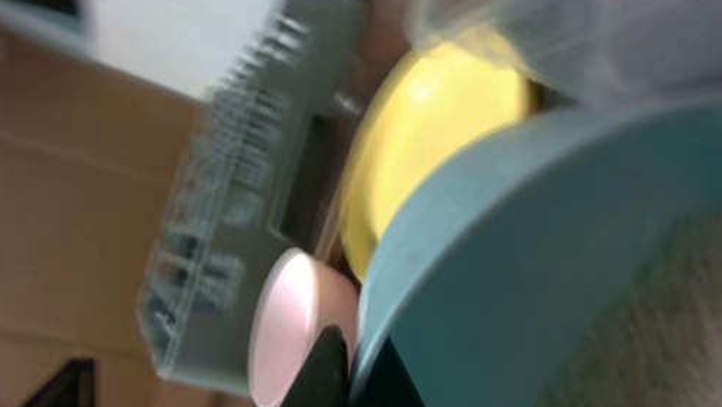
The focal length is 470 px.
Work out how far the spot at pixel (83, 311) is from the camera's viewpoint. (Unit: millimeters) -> 998 mm
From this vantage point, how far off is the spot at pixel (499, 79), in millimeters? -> 288 mm
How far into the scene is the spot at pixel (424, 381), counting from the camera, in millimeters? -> 132 mm
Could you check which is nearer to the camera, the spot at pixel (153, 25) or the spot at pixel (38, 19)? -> the spot at pixel (153, 25)
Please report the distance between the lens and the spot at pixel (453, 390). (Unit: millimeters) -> 137 mm
